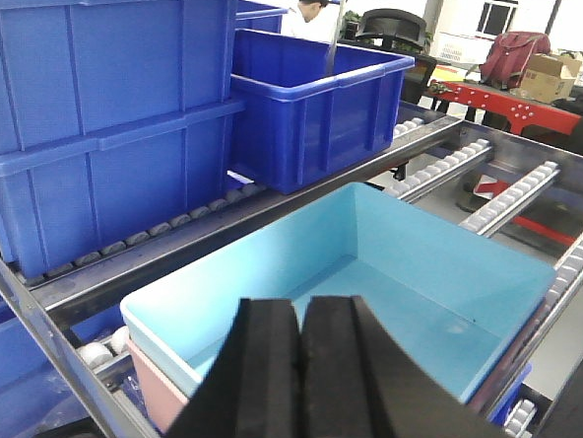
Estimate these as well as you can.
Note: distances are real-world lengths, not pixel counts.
Q: Please determine how far apart point x=211, y=74 and point x=444, y=255 are.
A: 14.9 in.
Q: Give the 3D distance separating point x=295, y=79 and point x=194, y=7.
A: 19.7 in.
Q: Checking: how far is point x=196, y=195 from point x=395, y=389?
A: 27.0 in.
Q: is point x=196, y=195 further away than 10 in from cam
A: Yes.
Q: how far away is point x=21, y=276 from the camera in this shot
A: 22.8 in.
